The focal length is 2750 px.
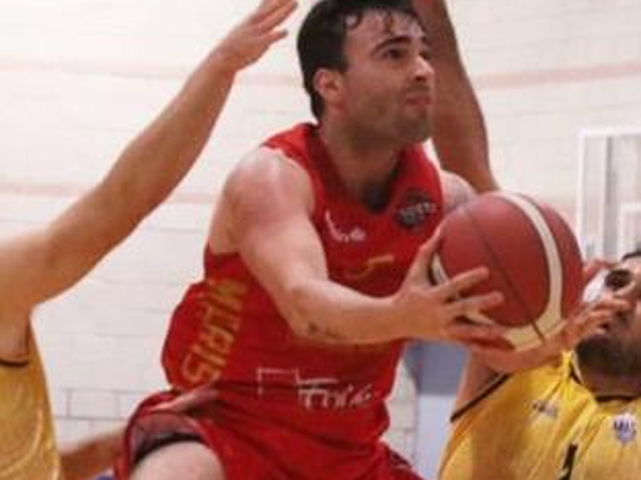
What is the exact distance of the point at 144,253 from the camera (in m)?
21.7

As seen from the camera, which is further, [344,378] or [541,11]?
[541,11]

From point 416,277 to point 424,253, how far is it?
0.24ft

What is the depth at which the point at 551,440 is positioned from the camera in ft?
20.4

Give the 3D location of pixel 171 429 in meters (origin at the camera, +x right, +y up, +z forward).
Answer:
(-0.30, -0.38, 5.54)

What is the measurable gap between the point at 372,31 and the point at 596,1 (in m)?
15.4

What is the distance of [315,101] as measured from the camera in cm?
570

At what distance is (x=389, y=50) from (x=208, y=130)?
1.83 feet

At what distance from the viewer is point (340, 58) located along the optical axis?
18.7 ft

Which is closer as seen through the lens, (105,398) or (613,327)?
(613,327)

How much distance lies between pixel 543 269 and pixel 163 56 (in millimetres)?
16886

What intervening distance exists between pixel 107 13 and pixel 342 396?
16.6m

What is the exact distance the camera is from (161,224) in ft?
71.2

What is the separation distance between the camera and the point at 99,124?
71.4 feet

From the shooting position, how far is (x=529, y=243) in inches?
205

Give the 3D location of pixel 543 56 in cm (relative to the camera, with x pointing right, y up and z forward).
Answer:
(171, 141, 2117)

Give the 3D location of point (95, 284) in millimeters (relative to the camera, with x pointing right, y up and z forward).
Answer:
(-1753, -346, 21628)

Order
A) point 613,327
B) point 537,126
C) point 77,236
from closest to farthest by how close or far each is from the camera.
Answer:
point 77,236
point 613,327
point 537,126

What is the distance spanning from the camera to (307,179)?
5.52 meters

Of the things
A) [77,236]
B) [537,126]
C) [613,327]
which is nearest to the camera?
[77,236]

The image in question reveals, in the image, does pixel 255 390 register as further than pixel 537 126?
No

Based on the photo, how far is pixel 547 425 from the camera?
20.5ft

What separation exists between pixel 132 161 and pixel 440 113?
4.99ft
